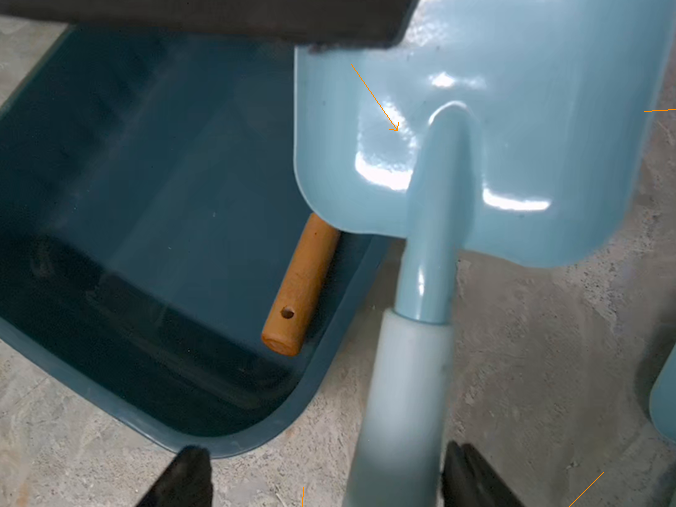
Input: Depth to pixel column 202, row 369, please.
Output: 24.2 cm
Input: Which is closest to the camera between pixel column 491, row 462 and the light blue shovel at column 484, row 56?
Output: The light blue shovel at column 484, row 56
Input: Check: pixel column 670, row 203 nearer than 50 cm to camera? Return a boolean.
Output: True
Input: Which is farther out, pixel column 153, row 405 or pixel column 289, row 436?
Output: Pixel column 289, row 436
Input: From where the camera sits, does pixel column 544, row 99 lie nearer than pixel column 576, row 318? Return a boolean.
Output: True
